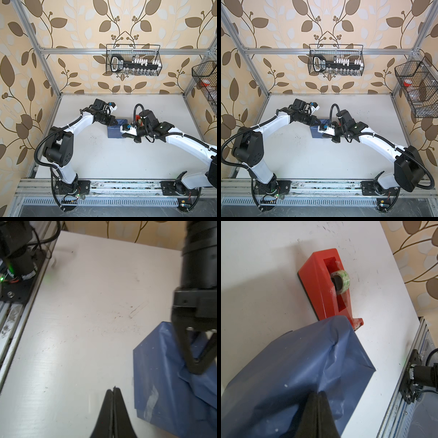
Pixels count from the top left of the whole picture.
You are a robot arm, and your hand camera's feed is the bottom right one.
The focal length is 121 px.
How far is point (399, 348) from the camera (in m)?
0.432
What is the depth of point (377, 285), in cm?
40.7
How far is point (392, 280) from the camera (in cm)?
47.0
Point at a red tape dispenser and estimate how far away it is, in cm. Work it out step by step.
Location: (320, 282)
Opposite edges: (310, 302), (349, 284)
Apparent span = sqrt((349 - 310)**2 + (302 - 284)**2) = 43 px
Actual span ~ 7.9 cm
Depth = focal length * actual span / apparent span = 121 * 7.9 / 43 = 22.2 cm
